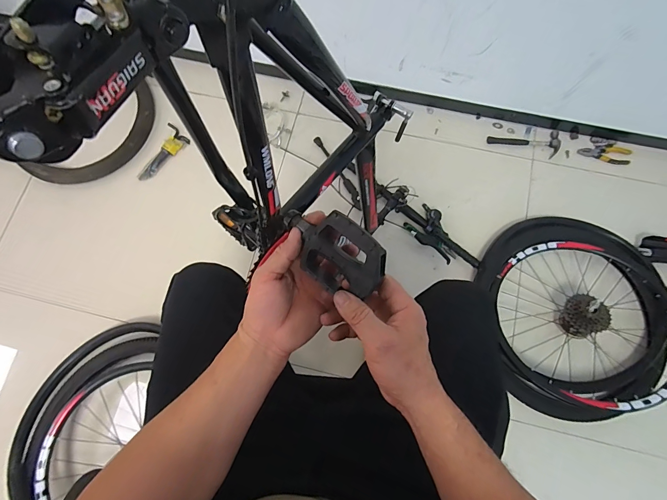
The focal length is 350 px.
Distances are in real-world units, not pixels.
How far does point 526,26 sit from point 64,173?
4.515 ft

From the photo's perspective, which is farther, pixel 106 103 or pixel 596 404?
pixel 596 404

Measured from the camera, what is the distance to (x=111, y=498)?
0.297 metres

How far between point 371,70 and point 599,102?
0.665m

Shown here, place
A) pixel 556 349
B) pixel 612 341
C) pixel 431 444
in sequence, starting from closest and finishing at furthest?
1. pixel 431 444
2. pixel 556 349
3. pixel 612 341

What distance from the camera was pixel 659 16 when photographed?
2.558 feet

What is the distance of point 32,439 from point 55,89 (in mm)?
1177

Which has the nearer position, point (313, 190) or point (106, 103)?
point (106, 103)

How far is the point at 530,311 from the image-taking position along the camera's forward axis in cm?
100.2

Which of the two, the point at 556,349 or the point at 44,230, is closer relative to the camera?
the point at 556,349

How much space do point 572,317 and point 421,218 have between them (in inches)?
18.66

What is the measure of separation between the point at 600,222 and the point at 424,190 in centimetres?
53.3

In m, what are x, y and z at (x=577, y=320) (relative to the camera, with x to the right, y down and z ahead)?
(0.636, 0.183, 0.912)

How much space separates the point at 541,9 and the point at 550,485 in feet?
4.187

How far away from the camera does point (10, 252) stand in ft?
3.660

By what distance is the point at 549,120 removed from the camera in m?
1.132

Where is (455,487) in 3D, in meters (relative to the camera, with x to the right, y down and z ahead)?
(0.107, 0.207, 0.306)

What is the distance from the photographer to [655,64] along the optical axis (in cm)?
87.2

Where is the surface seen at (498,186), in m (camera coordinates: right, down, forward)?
(0.531, -0.205, 1.124)

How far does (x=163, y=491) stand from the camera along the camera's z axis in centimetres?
30.8

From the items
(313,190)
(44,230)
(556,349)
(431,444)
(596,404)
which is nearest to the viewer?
(431,444)

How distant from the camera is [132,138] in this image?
1161mm

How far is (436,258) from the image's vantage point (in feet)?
3.496
